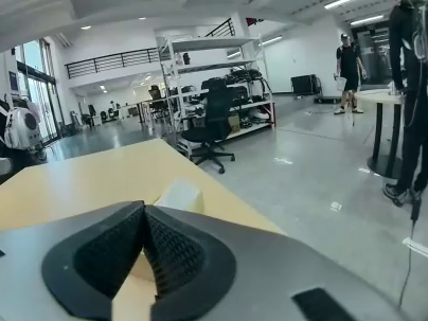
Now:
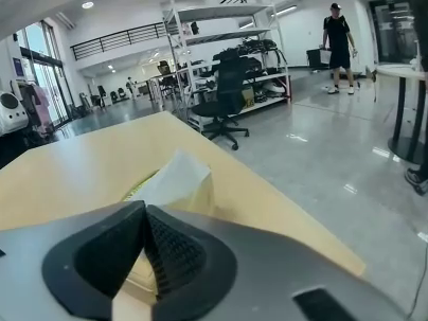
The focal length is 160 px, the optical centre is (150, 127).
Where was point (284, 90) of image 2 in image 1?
[268, 116]
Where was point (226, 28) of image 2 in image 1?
[215, 58]
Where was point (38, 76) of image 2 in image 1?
[31, 92]
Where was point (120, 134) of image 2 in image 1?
[114, 157]
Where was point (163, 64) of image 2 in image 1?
[154, 88]
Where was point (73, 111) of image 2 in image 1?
[63, 129]
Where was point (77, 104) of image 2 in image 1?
[67, 122]
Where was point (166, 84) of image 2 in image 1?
[157, 107]
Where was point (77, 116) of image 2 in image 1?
[67, 133]
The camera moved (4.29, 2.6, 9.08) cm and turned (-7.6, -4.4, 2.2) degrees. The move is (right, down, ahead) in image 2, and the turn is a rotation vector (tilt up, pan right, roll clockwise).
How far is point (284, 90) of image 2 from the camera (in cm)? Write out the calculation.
In image 1: (268, 116)
Lens distortion: too large to triangulate
Depth by eye ≈ 236.1 cm
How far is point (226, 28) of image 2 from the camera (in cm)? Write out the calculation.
In image 1: (215, 58)
Lens distortion: too large to triangulate
Depth by eye ≈ 368.0 cm
